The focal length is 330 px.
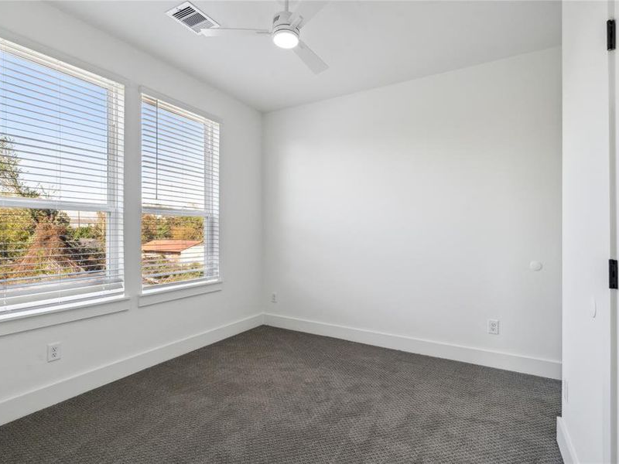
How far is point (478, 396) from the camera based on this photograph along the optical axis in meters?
2.38

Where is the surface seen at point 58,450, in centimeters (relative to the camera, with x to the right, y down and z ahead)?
(-135, 117, 180)

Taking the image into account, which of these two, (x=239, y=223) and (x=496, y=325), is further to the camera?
(x=239, y=223)

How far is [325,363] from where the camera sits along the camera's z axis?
3014 millimetres

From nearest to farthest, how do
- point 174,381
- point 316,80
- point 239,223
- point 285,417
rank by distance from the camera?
point 285,417 → point 174,381 → point 316,80 → point 239,223

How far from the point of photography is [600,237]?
1188 mm

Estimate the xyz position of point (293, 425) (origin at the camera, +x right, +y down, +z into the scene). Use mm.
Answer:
(-95, 1182, 2034)

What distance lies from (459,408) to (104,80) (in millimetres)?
3534

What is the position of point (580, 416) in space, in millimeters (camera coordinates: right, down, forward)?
(1186, 806, 1444)

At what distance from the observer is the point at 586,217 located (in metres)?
1.35

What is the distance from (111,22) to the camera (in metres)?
2.45

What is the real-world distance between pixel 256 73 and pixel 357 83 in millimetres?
1022

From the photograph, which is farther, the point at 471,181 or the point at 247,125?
the point at 247,125

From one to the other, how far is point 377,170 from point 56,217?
2796 mm

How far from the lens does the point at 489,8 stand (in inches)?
88.2

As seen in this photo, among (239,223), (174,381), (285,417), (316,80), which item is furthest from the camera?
(239,223)

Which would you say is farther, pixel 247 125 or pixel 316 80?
pixel 247 125

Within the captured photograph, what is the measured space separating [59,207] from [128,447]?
1.63 m

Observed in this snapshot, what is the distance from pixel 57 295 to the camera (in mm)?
2371

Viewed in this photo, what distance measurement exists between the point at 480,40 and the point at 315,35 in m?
1.30

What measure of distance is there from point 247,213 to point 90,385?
227 centimetres

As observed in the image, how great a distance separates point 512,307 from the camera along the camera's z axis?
9.36 ft

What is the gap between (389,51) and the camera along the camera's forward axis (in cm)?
277
